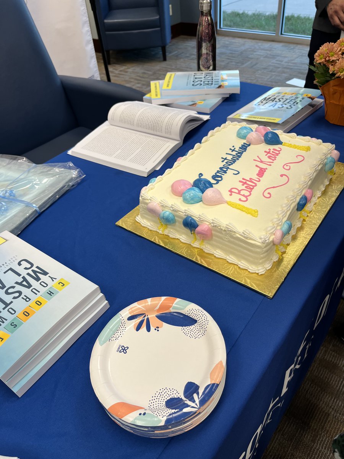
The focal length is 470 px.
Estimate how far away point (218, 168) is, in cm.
88.8
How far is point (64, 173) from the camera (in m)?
1.010
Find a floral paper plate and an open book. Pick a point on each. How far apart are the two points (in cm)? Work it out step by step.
Floral paper plate: pixel (158, 362), depth ≈ 67.5 cm
Open book: pixel (137, 137), depth ≈ 111.7 cm
Gap across the image ≈ 41.7 cm
Depth gap = 111.7 - 67.5 = 44.2 cm
Distance = √(gap across the image² + depth gap²) = √(41.7² + 44.2²) = 60.8 cm
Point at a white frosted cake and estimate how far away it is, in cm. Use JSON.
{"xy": [240, 193], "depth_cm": 83.0}
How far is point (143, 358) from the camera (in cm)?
67.9
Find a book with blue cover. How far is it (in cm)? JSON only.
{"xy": [276, 105], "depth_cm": 115.6}
